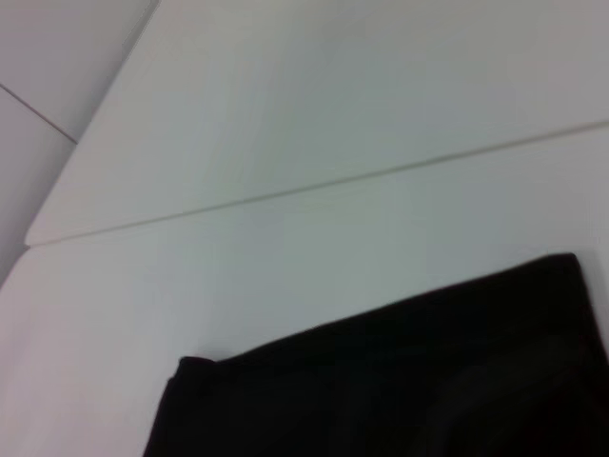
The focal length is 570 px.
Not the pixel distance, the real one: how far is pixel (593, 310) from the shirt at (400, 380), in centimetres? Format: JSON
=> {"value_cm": 9.4}
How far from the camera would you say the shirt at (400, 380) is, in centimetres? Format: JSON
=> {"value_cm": 28.7}
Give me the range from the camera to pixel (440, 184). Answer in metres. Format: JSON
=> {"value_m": 0.347}
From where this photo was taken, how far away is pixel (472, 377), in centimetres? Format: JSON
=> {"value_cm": 26.4}
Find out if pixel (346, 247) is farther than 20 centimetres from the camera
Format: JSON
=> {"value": true}
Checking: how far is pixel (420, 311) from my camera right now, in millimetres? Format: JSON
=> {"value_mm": 302}
